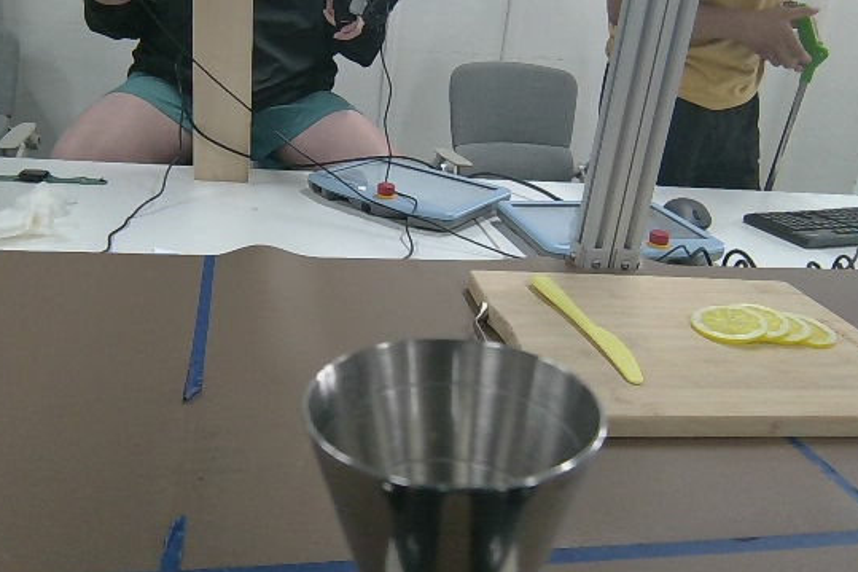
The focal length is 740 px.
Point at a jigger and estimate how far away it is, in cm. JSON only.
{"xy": [454, 445], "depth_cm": 14.6}
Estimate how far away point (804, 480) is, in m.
0.461
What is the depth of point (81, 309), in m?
0.585
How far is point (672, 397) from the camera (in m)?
0.506
